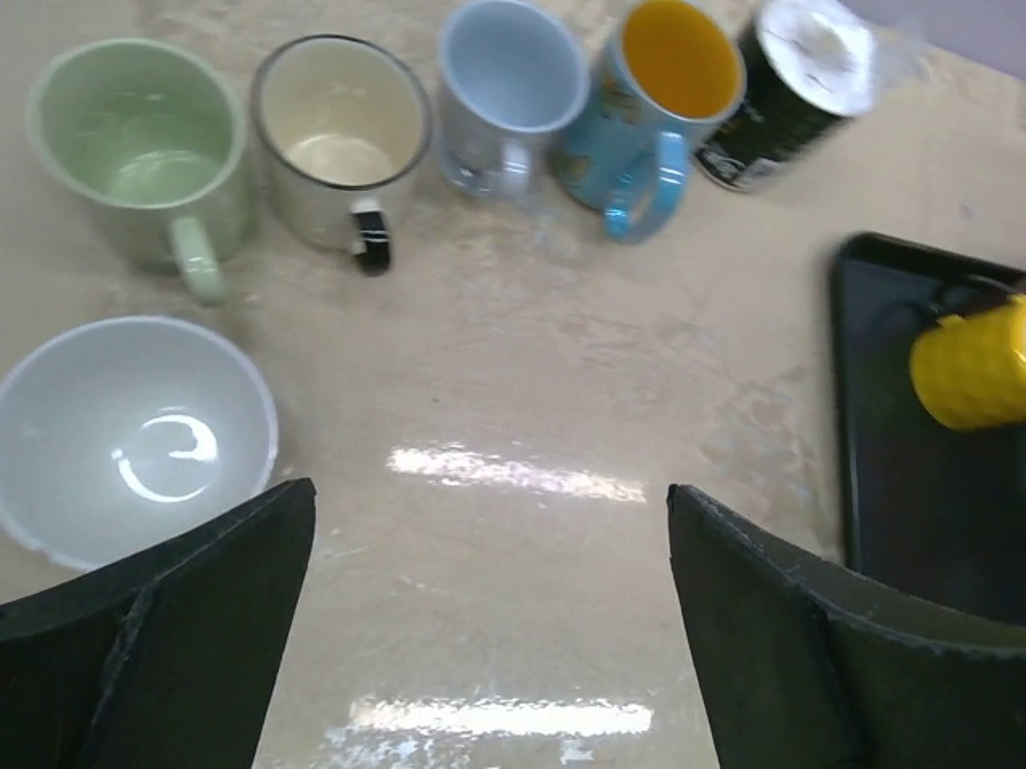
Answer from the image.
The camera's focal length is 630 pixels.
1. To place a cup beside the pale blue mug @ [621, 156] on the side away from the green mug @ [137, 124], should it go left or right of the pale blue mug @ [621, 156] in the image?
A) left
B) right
B
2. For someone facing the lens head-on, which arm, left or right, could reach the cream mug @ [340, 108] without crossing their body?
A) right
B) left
A
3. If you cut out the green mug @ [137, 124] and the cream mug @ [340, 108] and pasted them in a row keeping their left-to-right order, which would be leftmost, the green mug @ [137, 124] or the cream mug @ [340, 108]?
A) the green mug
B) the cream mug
A
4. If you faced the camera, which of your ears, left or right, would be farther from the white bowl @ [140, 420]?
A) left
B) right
A
